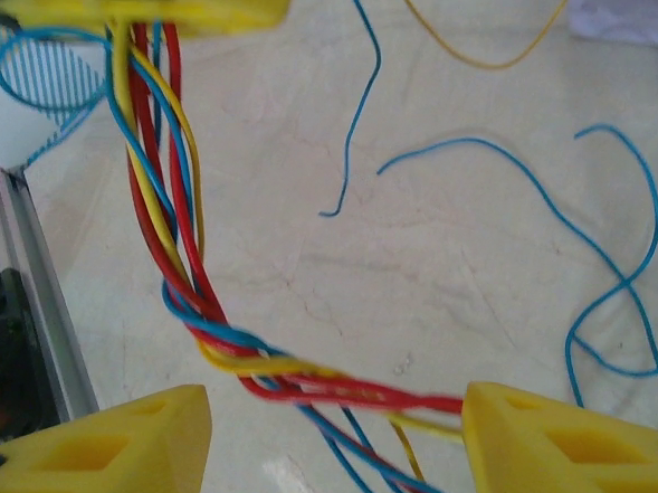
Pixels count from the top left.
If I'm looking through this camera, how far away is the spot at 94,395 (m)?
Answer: ~0.300 meters
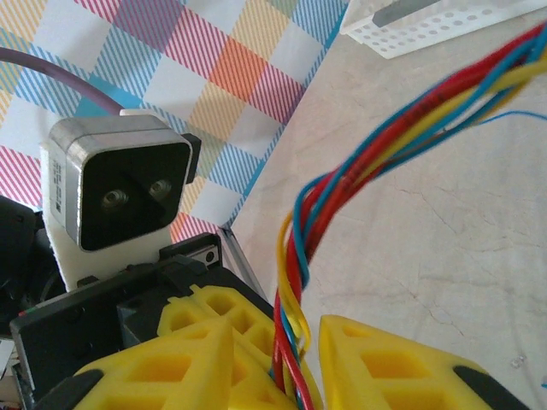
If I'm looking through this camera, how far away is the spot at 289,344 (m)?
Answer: ~0.101 meters
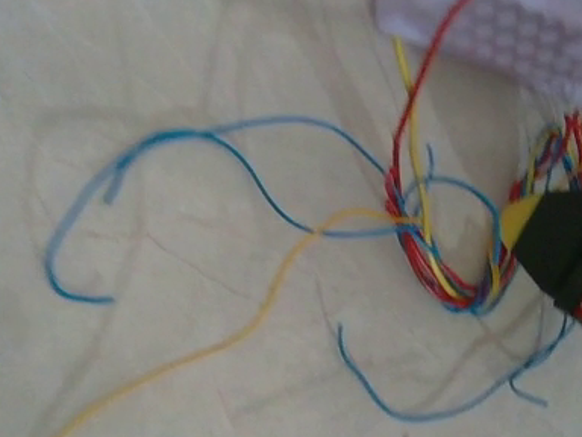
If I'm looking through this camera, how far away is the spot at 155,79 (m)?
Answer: ~0.261 meters
